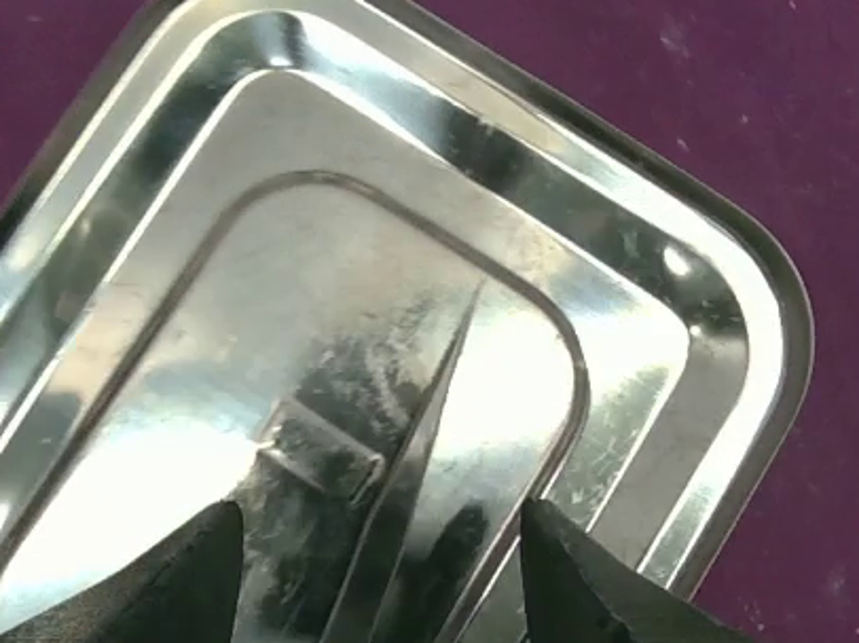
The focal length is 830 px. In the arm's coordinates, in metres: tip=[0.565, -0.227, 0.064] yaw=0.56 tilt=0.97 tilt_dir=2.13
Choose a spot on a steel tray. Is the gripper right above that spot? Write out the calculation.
Steel tray: at (210, 305)
Where the gripper would land: (387, 505)
Error right in the image ≈ -0.038 m
Error up in the image ≈ 0.044 m
Image right, in the arm's axes = (cos(yaw), sin(yaw)) = (cos(0.56), sin(0.56)) = (0.847, 0.531)
Image up, in the arm's axes = (-sin(yaw), cos(yaw)) = (-0.531, 0.847)
Move = error right × image right + error up × image up = -0.038 × (0.847, 0.531) + 0.044 × (-0.531, 0.847) = (-0.056, 0.017) m
Target = tip + move = (0.565, -0.227) + (-0.056, 0.017) = (0.509, -0.210) m
Length of the move = √((-0.056)² + 0.017²) = 0.059 m
Lined up (within 0.02 m)? 0.059 ≥ 0.02, so no
